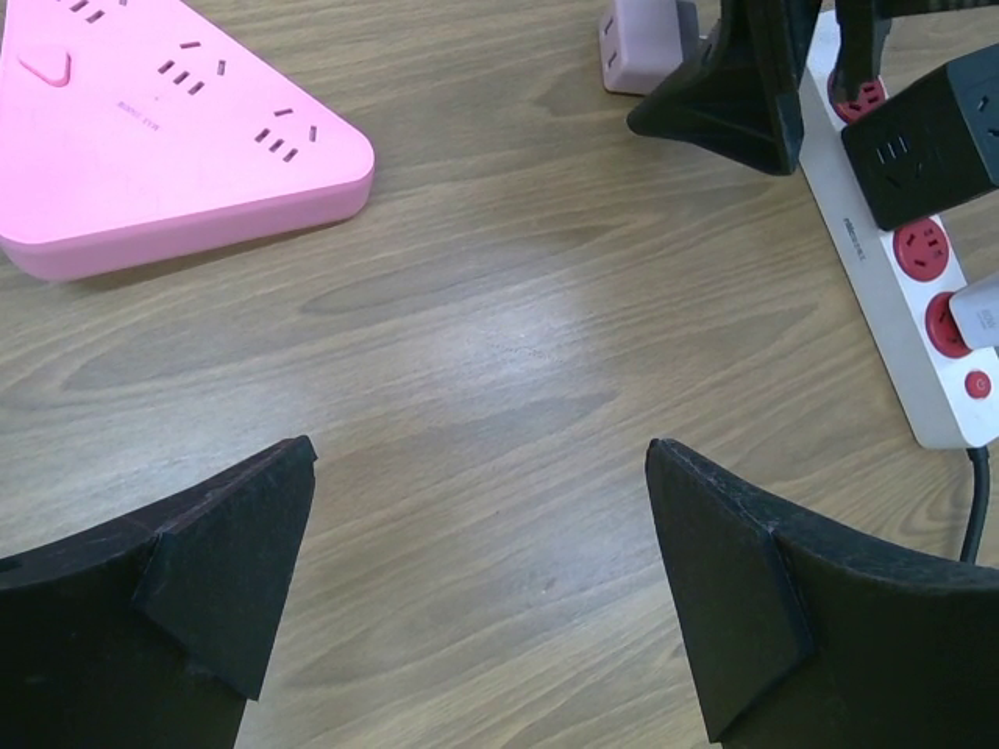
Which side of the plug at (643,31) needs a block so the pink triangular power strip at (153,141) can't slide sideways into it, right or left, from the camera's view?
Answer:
Left
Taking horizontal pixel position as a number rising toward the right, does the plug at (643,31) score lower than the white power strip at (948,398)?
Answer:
Yes
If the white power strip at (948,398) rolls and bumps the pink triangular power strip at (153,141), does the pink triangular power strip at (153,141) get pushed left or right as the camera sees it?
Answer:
Left
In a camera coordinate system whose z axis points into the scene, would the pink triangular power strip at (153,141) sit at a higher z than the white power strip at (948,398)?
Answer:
No
